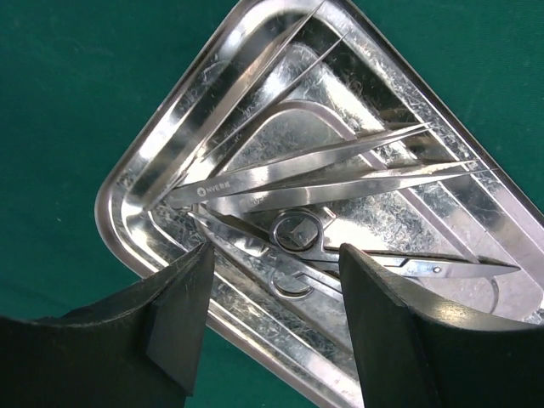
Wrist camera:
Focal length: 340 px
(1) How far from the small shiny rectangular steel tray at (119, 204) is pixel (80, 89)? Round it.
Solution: Approx. 2 inches
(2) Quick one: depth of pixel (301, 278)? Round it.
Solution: Approx. 7 inches
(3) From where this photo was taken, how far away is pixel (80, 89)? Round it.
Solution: Approx. 6 inches
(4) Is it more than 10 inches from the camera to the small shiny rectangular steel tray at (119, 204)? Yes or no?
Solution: No
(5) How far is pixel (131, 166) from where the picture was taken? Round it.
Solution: Approx. 6 inches
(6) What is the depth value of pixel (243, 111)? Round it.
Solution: Approx. 6 inches
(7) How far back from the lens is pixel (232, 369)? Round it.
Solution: Approx. 8 inches
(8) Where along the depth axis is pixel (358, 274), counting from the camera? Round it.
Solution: Approx. 4 inches
